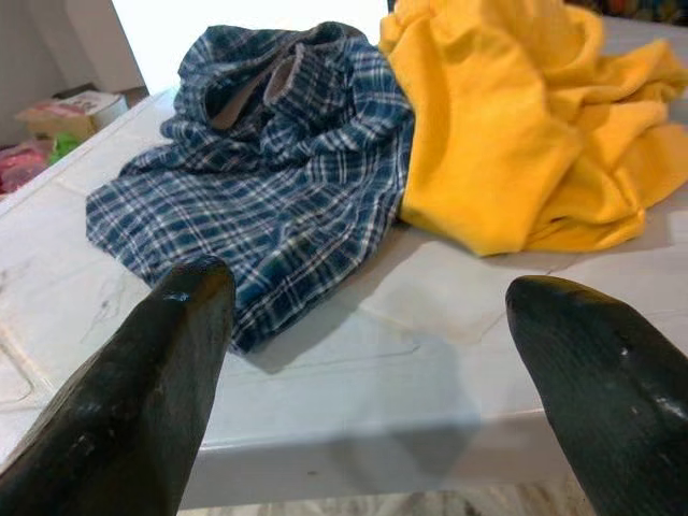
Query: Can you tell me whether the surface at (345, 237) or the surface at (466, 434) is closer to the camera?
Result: the surface at (466, 434)
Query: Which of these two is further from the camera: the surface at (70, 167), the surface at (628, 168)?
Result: the surface at (70, 167)
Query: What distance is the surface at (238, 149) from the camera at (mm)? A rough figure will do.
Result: 316 millimeters
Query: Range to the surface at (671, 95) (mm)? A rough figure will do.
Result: 280 millimeters
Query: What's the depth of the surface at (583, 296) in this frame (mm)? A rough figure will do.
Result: 79 millimeters
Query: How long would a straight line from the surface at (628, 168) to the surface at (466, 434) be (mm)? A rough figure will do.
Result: 163 millimeters
